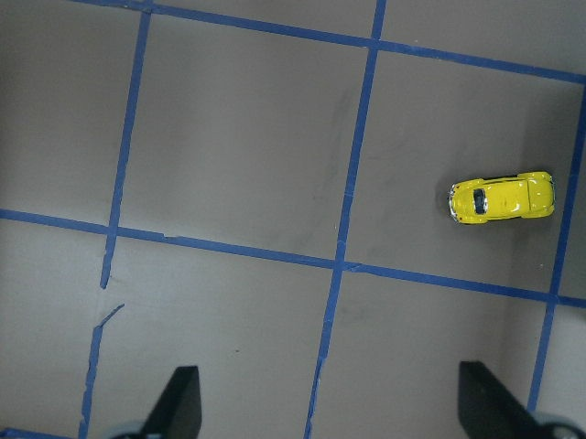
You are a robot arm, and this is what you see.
**Question:** what is distance of the yellow beetle car to the camera
**Answer:** From the look of it, the yellow beetle car is 42.7 centimeters from the camera.

**Question:** Would the yellow beetle car make it through a 8 centimeters-wide passage? Reply YES or NO.
**Answer:** YES

**Question:** how long is the yellow beetle car
**Answer:** The longest visible dimension of the yellow beetle car is 10.5 centimeters.

